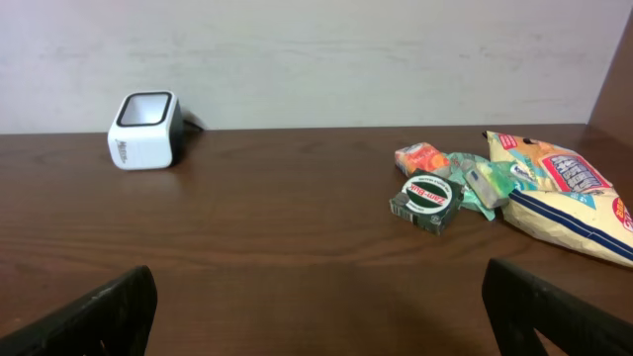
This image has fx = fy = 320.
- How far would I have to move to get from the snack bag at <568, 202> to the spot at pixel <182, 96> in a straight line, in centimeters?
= 58.9
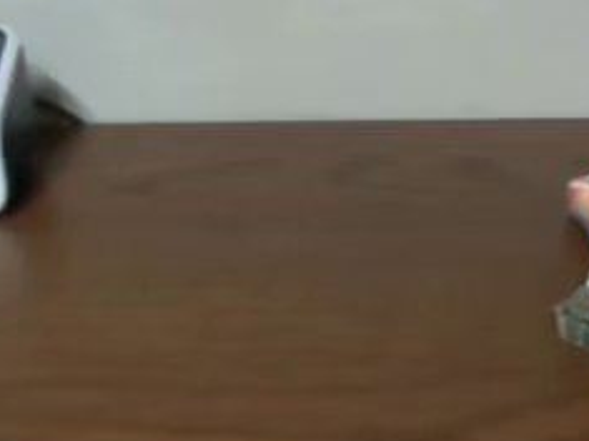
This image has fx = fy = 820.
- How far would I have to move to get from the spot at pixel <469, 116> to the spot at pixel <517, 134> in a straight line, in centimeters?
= 4.6
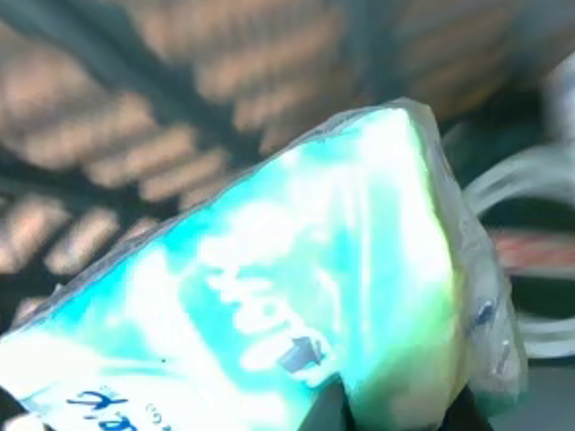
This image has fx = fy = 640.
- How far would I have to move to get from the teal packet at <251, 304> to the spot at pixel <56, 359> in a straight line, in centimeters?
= 3.5
